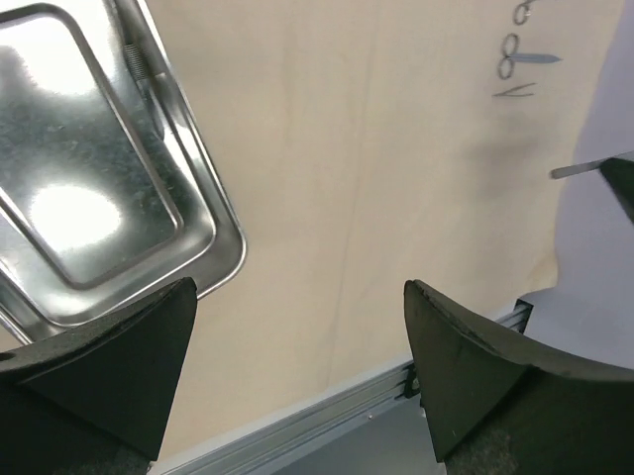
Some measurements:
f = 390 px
Prompt: camera to the steel tray at pixel x=99, y=168 distance pls
(Unit: centimetres)
Response: 26.7 centimeters

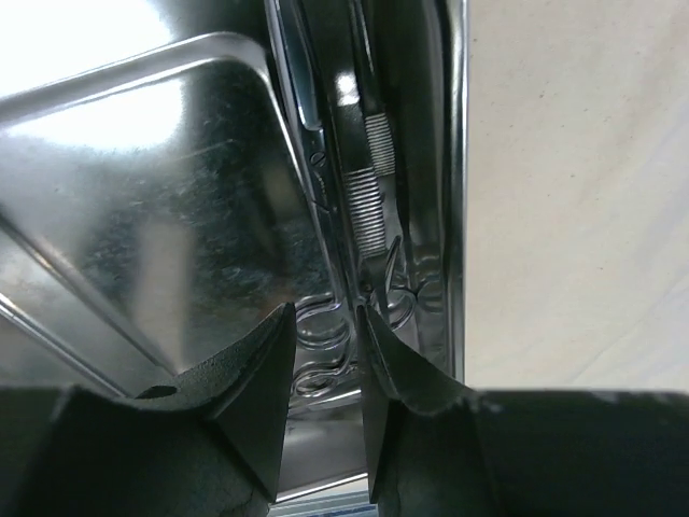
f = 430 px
Prompt: camera to the instruments at pixel x=366, y=183 distance pls
(Unit: centimetres)
Response: 13.5 centimeters

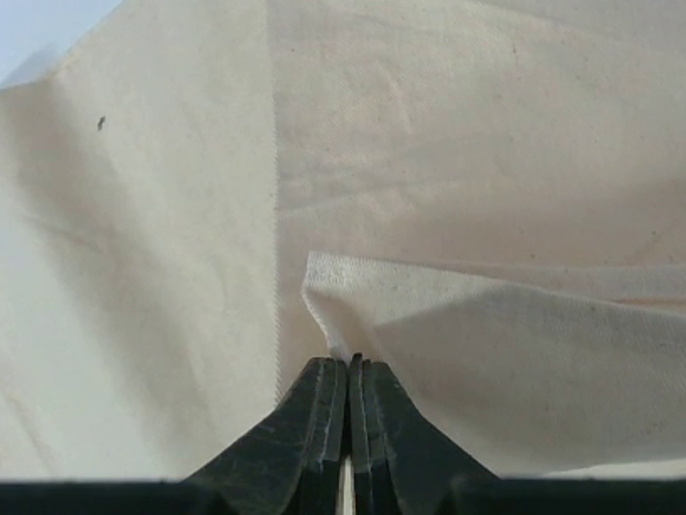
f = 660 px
Prompt: camera to the cloth at pixel x=488, y=133 distance pls
(Unit: centimetres)
Response: 25.1 centimeters

